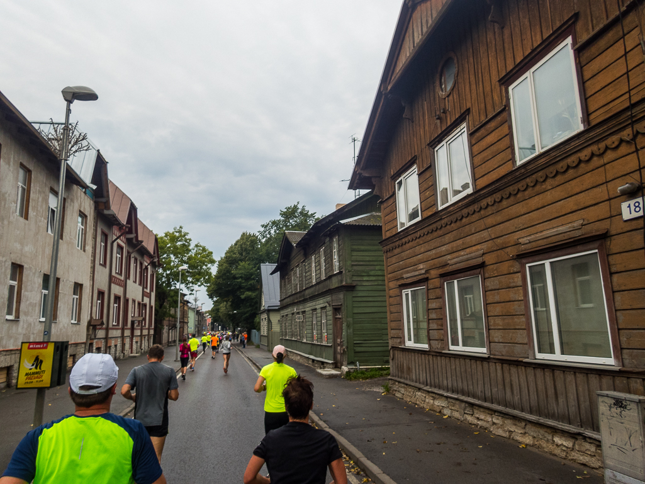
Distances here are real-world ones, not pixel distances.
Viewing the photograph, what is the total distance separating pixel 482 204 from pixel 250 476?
7.16m

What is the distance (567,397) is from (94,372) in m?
6.39

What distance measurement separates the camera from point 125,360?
3008cm

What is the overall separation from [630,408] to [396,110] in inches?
388

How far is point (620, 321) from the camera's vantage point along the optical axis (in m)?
5.70

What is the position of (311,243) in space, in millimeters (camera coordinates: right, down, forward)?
(-665, 111, 26969)

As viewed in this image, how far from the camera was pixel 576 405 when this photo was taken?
6.34m

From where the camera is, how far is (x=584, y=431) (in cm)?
613

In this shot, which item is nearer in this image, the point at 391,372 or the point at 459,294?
the point at 459,294

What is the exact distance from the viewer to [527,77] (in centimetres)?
754

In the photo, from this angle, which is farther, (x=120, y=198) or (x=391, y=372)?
(x=120, y=198)

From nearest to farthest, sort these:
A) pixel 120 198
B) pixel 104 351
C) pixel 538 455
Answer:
pixel 538 455, pixel 104 351, pixel 120 198

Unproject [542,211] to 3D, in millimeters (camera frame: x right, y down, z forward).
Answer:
(3402, -478, 7121)

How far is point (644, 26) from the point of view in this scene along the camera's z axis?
5426mm

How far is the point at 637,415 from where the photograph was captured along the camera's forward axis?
4922 mm

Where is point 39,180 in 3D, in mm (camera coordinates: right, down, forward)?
(-10289, -2218, 16703)

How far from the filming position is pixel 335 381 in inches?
682

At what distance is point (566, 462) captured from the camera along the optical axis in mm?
6395

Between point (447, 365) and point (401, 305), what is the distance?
2.88 m

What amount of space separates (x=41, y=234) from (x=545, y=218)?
1688cm

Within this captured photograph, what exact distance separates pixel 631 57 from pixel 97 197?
24873 millimetres

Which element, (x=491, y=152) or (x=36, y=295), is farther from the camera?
(x=36, y=295)

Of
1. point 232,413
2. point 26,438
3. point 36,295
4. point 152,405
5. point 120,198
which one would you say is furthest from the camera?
point 120,198
